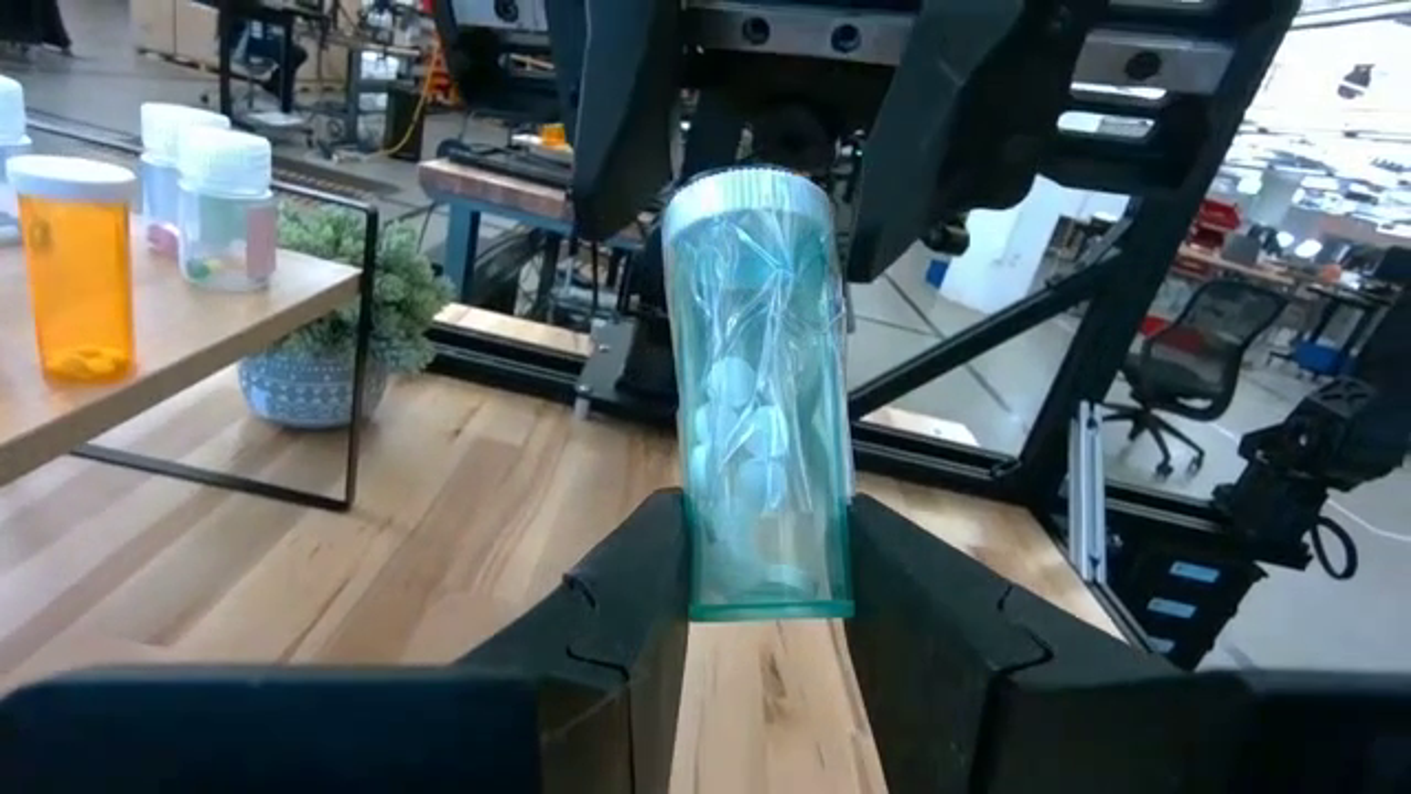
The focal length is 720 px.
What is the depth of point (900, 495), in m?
0.62
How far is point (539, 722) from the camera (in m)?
0.03
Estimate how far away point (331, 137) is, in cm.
487.6
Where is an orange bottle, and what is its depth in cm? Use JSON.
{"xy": [76, 190], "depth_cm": 19.4}
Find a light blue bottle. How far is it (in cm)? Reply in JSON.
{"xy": [746, 230], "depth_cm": 11.0}
